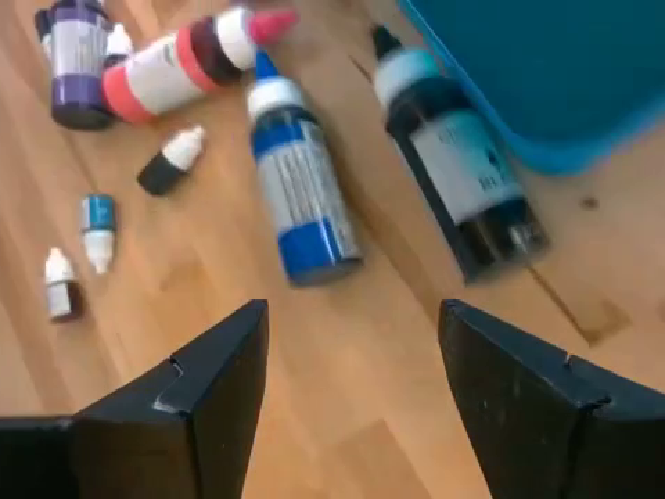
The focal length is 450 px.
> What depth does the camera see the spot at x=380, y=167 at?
21.1 centimeters.
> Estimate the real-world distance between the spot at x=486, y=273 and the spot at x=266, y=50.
My estimate is 16.9 centimeters.
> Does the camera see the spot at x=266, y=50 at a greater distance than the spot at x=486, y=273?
yes
